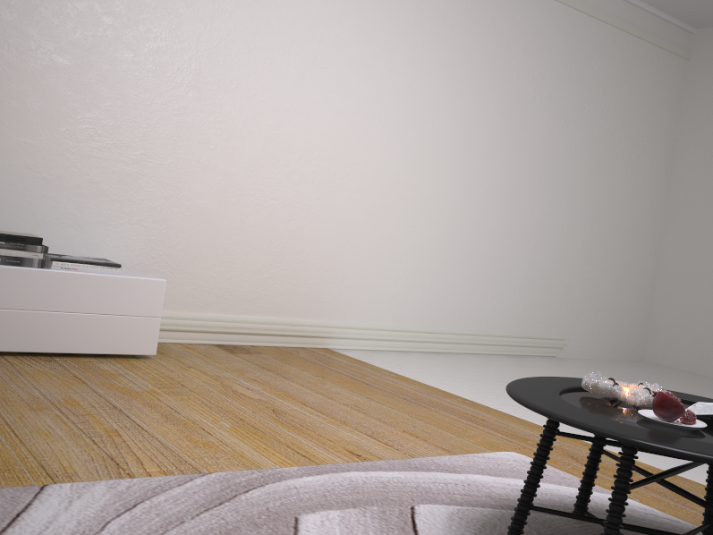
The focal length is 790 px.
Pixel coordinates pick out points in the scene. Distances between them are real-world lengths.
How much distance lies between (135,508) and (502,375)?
3.65 m

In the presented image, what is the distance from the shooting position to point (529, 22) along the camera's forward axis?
6.18 metres

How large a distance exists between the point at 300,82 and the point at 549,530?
3.47 m

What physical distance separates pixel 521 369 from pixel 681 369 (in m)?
2.31

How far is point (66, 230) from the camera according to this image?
4345mm

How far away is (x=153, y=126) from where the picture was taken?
4.55m

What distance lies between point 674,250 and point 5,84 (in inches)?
232

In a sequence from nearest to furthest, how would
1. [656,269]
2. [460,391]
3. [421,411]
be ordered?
[421,411]
[460,391]
[656,269]

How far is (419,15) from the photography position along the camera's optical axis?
555cm

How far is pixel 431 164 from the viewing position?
227 inches

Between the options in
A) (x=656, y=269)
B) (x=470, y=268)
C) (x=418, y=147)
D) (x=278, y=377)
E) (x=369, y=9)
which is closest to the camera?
(x=278, y=377)

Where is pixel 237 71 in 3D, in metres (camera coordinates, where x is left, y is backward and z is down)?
(0.72, -4.81, -1.19)

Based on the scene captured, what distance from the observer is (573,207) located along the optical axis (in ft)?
22.1

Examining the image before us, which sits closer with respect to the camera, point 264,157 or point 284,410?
point 284,410

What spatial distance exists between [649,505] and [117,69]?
3445mm

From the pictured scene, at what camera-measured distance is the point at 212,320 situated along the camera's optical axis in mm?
4895

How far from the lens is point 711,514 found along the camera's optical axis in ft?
7.84

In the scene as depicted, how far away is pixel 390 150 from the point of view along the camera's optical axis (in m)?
5.54

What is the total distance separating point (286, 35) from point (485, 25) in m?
1.74

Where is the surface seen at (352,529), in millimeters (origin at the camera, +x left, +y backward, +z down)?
(9, -2158, 703)

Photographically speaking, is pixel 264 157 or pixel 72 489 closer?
pixel 72 489

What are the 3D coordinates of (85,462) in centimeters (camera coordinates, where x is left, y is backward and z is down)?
(81, -243, 59)

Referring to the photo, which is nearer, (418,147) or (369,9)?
(369,9)
